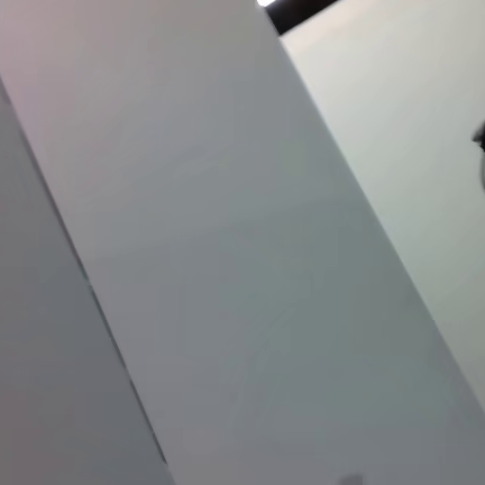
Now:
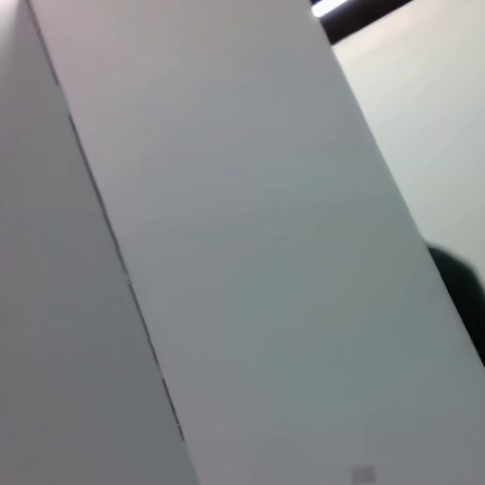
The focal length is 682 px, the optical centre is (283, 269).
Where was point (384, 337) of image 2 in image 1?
[360, 343]
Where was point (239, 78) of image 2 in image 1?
[197, 88]
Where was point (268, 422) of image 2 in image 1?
[250, 437]
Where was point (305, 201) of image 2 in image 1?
[273, 211]
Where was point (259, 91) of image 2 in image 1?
[219, 101]
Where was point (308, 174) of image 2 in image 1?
[274, 184]
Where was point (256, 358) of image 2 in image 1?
[233, 373]
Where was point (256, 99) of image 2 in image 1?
[216, 109]
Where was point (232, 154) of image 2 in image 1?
[196, 167]
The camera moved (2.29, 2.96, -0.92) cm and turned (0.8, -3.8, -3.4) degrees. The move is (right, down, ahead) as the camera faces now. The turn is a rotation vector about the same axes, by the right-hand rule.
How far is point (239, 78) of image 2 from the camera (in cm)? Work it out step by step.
Same point in image 1: (197, 88)
Lens distortion: small
Corrected for the turn = (197, 88) rotated by (-0.8, 3.8, 3.4) degrees = (253, 96)
Disparity in y = 96 − 78 = 18 px
Pixels from centre = 96 − 269 = -173 px
Depth = (focal length × move down − pixels from centre × move ahead) / disparity = (682 × 2.96 − (-173) × (-0.92)) / 18 = (2018.72 − 159.16) / 18 = 1859.56 / 18 = 103.3 cm
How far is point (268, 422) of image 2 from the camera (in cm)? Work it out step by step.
Same point in image 1: (250, 437)
Lens distortion: small
Corrected for the turn = (250, 437) rotated by (-0.8, 3.8, 3.4) degrees = (285, 446)
Disparity in y = 446 − 422 = 24 px
Pixels from centre = 446 − 269 = 177 px
Depth = (focal length × move down − pixels from centre × move ahead) / disparity = (682 × 2.96 − 177 × (-0.92)) / 24 = (2018.72 − (-162.84)) / 24 = 2181.56 / 24 = 90.9 cm
